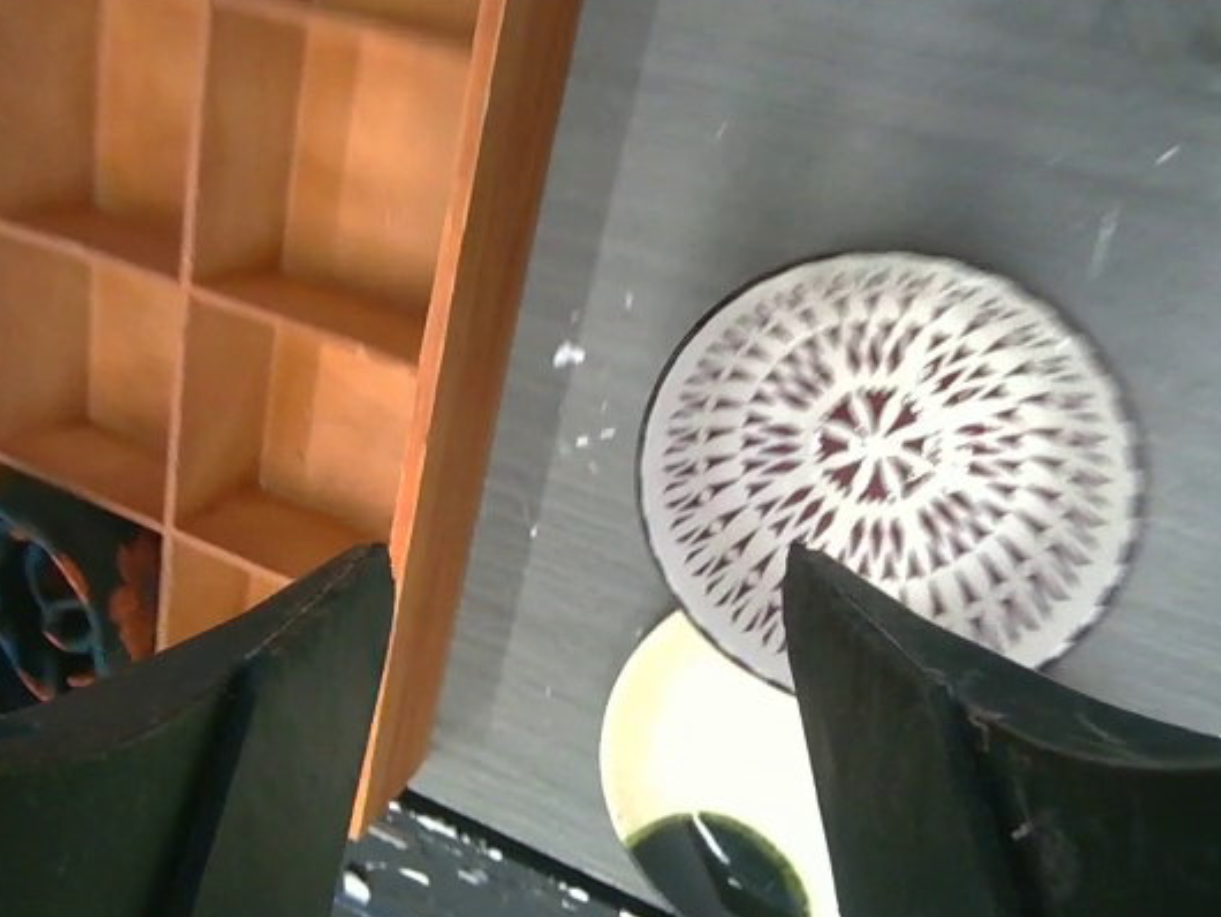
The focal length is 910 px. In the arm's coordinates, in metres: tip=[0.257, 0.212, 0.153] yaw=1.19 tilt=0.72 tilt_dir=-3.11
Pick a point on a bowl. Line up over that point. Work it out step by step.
Bowl: at (888, 457)
Spot straight below the gripper: (717, 443)
Error right in the picture ≈ 0.044 m
Error up in the picture ≈ -0.005 m
Picture right, in the arm's axes = (cos(yaw), sin(yaw)) = (cos(1.19), sin(1.19)) = (0.372, 0.928)
Picture up, in the arm's axes = (-sin(yaw), cos(yaw)) = (-0.928, 0.372)
Move = error right × picture right + error up × picture up = 0.044 × (0.372, 0.928) + (-0.005) × (-0.928, 0.372) = (0.021, 0.039) m
Goal = tip + move = (0.257, 0.212) + (0.021, 0.039) = (0.278, 0.251) m
Length of the move = √(0.021² + 0.039²) = 0.044 m
Lined up to begin with (within 0.02 m)? 0.044 ≥ 0.02, so no
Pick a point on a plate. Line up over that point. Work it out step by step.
Plate: at (713, 779)
Spot straight below the gripper: (717, 443)
Error right in the picture ≈ -0.006 m
Error up in the picture ≈ -0.126 m
Picture right, in the arm's axes = (cos(yaw), sin(yaw)) = (cos(1.19), sin(1.19)) = (0.372, 0.928)
Picture up, in the arm's axes = (-sin(yaw), cos(yaw)) = (-0.928, 0.372)
Move = error right × picture right + error up × picture up = -0.006 × (0.372, 0.928) + (-0.126) × (-0.928, 0.372) = (0.115, -0.052) m
Goal = tip + move = (0.257, 0.212) + (0.115, -0.052) = (0.372, 0.160) m
Length of the move = √(0.115² + (-0.052)²) = 0.126 m
Lined up to begin with (within 0.02 m)? 0.126 ≥ 0.02, so no
